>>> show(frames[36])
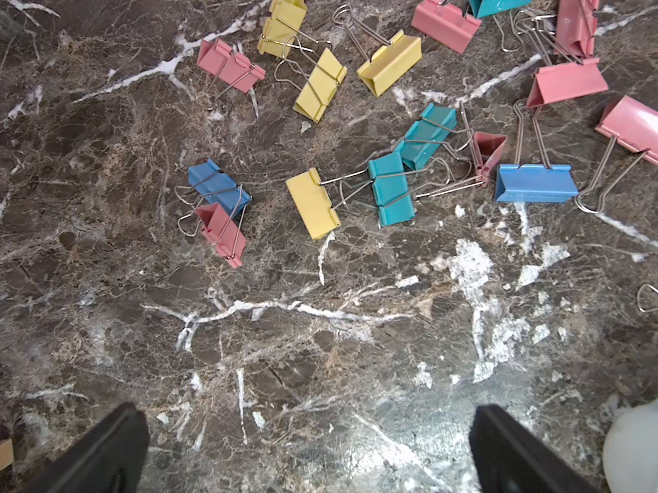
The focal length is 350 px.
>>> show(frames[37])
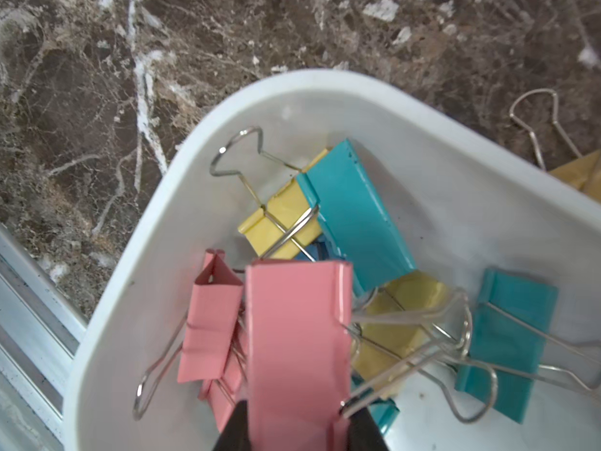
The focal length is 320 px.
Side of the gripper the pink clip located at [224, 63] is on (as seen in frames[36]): left
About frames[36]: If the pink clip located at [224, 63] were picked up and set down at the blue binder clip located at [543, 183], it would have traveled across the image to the right.
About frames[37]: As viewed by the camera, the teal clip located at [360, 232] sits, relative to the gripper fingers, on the right.
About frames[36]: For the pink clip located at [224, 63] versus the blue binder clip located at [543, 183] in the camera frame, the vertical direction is up.
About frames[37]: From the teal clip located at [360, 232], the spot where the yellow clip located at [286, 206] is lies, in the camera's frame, 2.8 cm left, 1.0 cm up and 1.7 cm forward.
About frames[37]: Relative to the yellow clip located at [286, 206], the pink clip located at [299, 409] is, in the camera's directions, 0.5 cm right, 5.1 cm down and 5.9 cm back.
